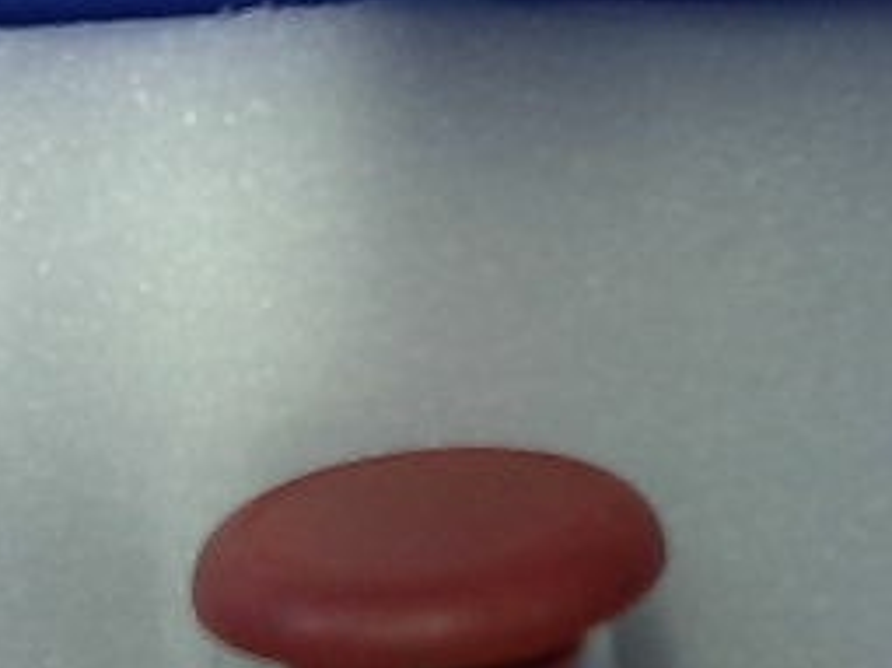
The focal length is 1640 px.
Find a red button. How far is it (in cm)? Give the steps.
Location: (428, 578)
Opposite edges: (198, 602), (661, 555)
Size in the image = sqrt((661 - 198)**2 + (602 - 555)**2) = 465 px
Physical size ~ 3.8 cm
Distance from the camera = focal length * physical size / size in the image = 1640 * 3.8 / 465 = 13.4 cm
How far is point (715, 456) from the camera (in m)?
0.155
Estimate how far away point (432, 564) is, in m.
0.130
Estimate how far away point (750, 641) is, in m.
0.158
